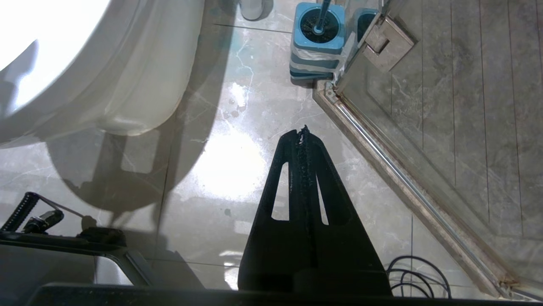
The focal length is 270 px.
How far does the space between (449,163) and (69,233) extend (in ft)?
2.604

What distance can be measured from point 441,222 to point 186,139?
0.599 metres

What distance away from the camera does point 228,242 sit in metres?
0.609

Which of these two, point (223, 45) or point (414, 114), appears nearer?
point (414, 114)

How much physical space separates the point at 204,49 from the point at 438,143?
57.7 cm

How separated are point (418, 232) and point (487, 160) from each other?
23.6cm

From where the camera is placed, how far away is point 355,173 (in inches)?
25.45

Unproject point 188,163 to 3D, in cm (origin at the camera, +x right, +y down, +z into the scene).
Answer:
(-20.3, 2.0, 64.2)

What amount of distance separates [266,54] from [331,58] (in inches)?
8.42

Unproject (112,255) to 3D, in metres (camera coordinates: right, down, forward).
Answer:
(-0.226, 0.138, 0.378)

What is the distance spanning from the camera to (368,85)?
514mm

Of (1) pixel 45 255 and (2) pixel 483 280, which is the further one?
(2) pixel 483 280

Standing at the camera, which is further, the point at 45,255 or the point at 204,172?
the point at 204,172

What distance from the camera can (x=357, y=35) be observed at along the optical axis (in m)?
0.460

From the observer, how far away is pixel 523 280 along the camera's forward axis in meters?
0.547

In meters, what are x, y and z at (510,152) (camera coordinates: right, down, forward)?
(0.357, -0.005, 0.416)

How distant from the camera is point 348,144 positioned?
66.0cm

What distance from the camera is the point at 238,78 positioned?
69.1cm

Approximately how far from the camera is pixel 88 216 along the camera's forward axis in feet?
2.002

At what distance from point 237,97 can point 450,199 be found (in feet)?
1.692

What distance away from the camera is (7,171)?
0.623 metres
